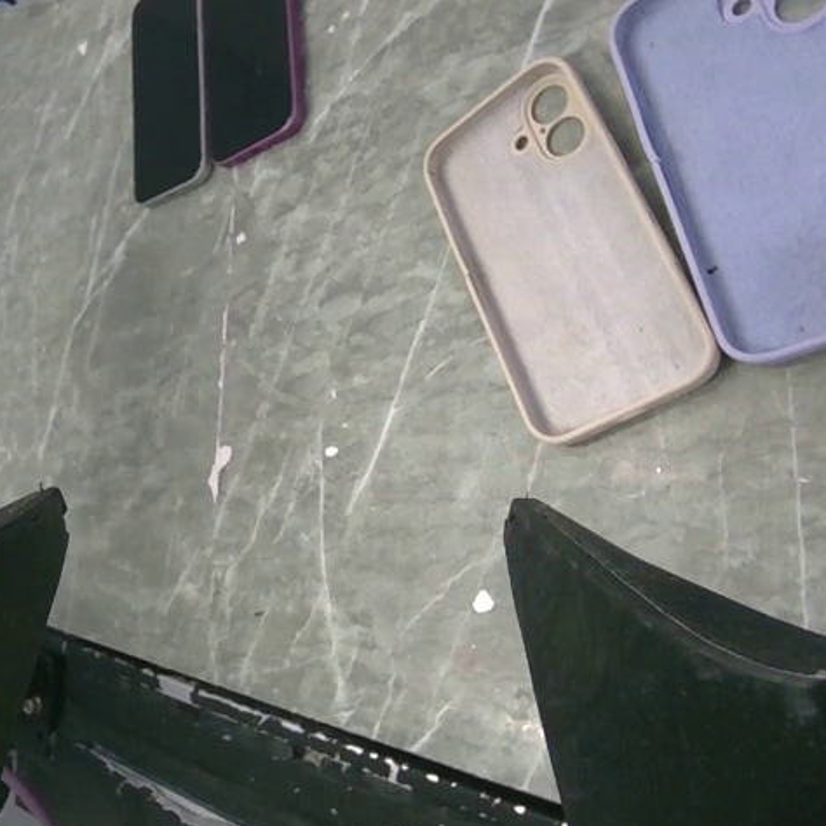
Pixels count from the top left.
Q1. Give your best guess for how wide the beige case at x=570, y=253 is. (in inches) Answer in JSON.
A1. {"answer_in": 3.0}

Q2. Identify the one closer to the camera: the beige case at x=570, y=253 or the lavender case at x=804, y=173. Answer in JSON.
A2. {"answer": "lavender case"}

